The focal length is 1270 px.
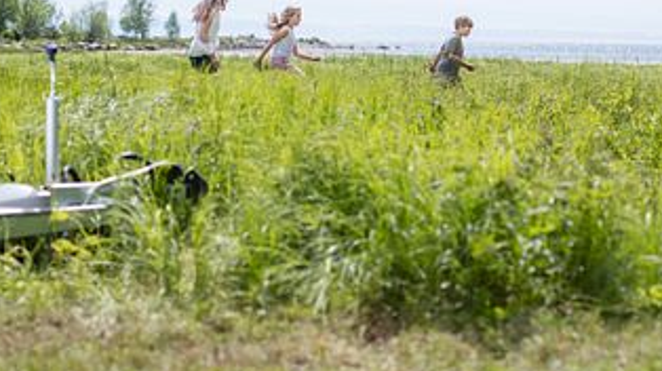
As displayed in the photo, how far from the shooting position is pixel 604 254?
20.3 feet

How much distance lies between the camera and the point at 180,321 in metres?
5.88

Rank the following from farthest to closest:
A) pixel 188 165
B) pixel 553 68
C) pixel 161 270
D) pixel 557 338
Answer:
pixel 553 68
pixel 188 165
pixel 161 270
pixel 557 338

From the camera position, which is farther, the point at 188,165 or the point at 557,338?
the point at 188,165

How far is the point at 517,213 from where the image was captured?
6234 millimetres

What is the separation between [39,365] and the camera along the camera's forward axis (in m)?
5.25

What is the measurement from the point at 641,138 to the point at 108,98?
4.46m

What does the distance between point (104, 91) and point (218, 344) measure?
629 centimetres

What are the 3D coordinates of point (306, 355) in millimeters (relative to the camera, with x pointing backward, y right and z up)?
(-5411, -99, -712)

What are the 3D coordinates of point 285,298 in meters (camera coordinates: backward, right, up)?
(-6.22, -0.22, -0.54)

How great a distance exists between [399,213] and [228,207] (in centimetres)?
130

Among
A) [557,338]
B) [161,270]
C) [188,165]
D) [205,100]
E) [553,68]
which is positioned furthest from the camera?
[553,68]

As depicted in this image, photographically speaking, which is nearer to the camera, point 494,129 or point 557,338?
point 557,338

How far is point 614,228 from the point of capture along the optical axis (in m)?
6.30

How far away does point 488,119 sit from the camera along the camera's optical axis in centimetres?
855

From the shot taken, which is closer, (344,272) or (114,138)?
(344,272)

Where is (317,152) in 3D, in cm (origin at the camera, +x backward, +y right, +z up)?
(-711, -7, 18)

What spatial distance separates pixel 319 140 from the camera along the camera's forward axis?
730 centimetres

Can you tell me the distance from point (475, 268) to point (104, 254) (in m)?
2.07

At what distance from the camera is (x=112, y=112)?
31.8ft

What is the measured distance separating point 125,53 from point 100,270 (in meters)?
15.1

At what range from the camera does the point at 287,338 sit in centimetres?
563

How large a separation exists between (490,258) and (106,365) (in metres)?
1.87
